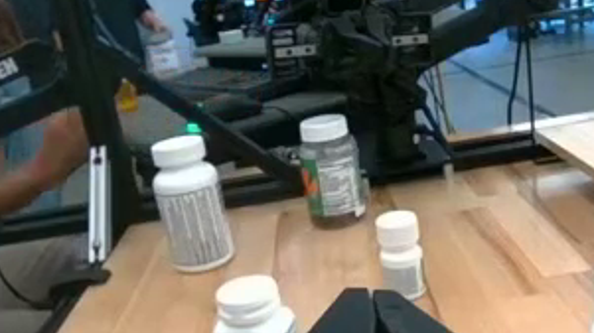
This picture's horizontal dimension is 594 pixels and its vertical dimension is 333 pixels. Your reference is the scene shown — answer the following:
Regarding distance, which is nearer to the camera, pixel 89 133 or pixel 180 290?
pixel 180 290

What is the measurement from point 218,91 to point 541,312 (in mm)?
815

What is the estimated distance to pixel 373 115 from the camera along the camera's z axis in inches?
31.79

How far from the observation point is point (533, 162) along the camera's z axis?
0.793 m

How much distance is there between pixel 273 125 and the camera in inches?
40.52

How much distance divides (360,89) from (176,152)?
0.268 m

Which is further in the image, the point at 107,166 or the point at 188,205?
the point at 107,166

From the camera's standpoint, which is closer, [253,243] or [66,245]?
[253,243]

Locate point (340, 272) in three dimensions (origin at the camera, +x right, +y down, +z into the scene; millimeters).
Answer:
(40, 99, 590)

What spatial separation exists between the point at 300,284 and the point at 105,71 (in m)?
0.392

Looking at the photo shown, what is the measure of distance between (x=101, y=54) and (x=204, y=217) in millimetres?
285

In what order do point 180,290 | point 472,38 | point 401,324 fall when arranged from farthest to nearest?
point 472,38
point 180,290
point 401,324

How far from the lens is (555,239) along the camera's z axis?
582 mm

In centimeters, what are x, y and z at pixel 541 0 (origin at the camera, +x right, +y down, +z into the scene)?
(32.0, -21.5, 83.8)

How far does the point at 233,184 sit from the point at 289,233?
7.17 inches

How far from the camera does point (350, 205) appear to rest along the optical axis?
696 mm

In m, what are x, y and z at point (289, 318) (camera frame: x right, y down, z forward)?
(-0.005, 0.096, 0.397)

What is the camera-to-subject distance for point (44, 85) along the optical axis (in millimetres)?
818

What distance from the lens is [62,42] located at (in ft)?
2.584

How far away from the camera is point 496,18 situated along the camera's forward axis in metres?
0.835

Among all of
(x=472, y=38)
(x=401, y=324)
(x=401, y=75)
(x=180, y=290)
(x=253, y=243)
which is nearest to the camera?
(x=401, y=324)

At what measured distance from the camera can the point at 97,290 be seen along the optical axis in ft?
2.134

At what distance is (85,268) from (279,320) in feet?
1.248
